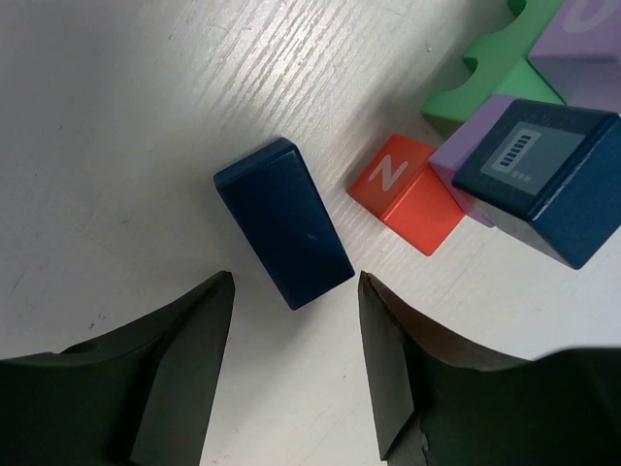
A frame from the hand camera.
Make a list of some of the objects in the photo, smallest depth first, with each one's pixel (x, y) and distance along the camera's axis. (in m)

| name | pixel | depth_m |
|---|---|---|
| dark blue block | [548, 176] | 0.084 |
| purple block | [578, 53] | 0.101 |
| purple block | [451, 156] | 0.113 |
| green puzzle piece | [497, 61] | 0.125 |
| red cube | [400, 186] | 0.126 |
| dark blue block | [271, 192] | 0.128 |

